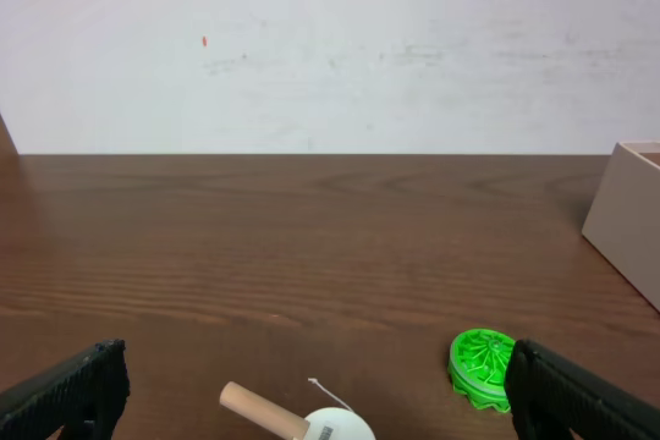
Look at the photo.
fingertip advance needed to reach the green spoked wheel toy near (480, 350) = 13 cm.
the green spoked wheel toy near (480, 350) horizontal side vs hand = Right.
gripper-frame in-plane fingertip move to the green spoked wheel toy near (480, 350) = Right by 11 cm / down by 12 cm.
